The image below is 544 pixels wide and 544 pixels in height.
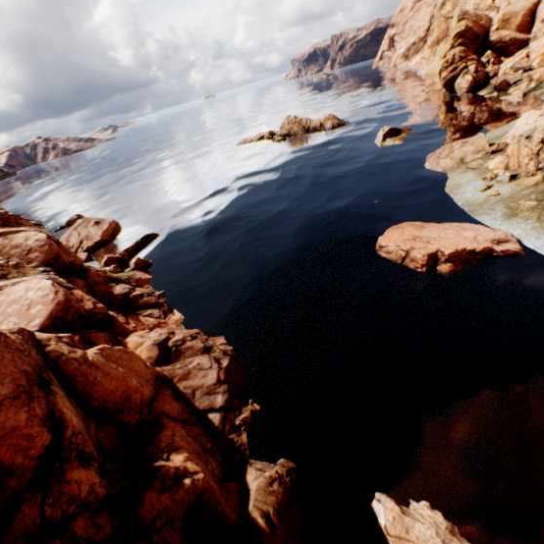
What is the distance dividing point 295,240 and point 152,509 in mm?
14647

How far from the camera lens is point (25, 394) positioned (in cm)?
457

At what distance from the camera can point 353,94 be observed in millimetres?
64921

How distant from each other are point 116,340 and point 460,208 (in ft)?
55.8

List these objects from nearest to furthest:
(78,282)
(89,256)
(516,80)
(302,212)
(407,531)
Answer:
(407,531)
(78,282)
(302,212)
(89,256)
(516,80)

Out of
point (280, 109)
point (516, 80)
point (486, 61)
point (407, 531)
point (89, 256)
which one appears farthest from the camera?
point (280, 109)

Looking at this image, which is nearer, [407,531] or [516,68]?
[407,531]

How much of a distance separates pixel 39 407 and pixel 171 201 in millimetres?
29286

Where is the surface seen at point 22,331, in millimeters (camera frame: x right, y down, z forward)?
(-4949, 1171, 6096)

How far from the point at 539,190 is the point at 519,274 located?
5638mm

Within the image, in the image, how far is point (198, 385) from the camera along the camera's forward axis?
951cm

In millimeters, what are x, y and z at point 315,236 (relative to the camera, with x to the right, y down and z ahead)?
(2444, -2034, 17807)

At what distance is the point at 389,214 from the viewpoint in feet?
58.5

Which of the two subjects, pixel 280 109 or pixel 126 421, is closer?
pixel 126 421

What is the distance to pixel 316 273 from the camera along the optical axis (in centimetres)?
1475

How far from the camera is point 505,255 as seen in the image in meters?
12.2

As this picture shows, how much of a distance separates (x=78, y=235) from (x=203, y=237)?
10.9 metres

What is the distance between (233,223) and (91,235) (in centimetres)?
1138

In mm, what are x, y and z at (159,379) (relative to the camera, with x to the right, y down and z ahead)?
(-3244, 3087, 8949)

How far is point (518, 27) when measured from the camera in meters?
36.6

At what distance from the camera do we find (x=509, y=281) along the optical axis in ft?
37.3

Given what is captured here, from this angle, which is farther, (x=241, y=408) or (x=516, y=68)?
(x=516, y=68)

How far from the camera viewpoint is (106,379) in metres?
6.73
